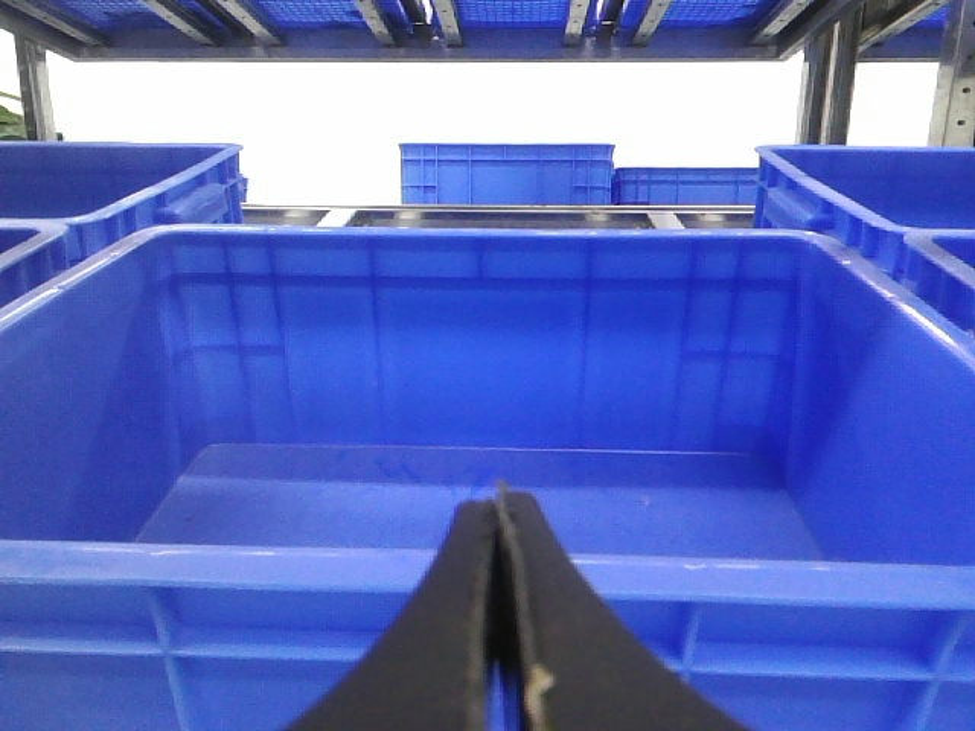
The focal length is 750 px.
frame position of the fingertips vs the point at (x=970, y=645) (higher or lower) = higher
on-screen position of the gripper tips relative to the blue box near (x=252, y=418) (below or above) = below
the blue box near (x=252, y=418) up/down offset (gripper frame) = down: 6 inches
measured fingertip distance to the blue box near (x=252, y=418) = 18 inches
